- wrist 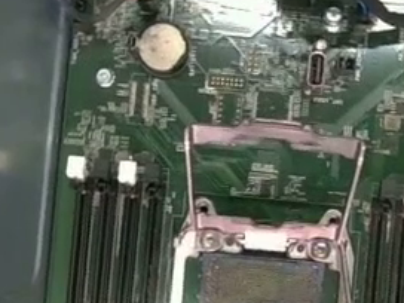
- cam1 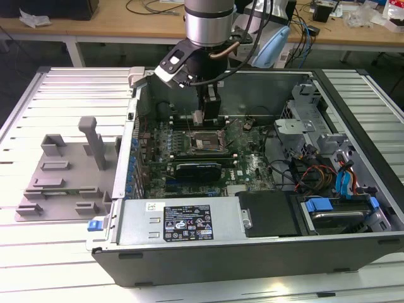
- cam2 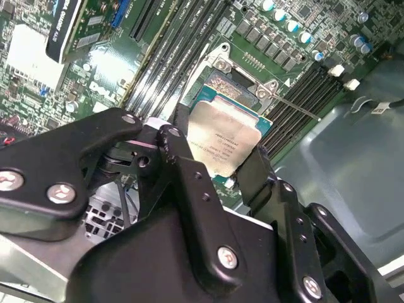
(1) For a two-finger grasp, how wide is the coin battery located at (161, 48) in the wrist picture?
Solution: 0.9 inches
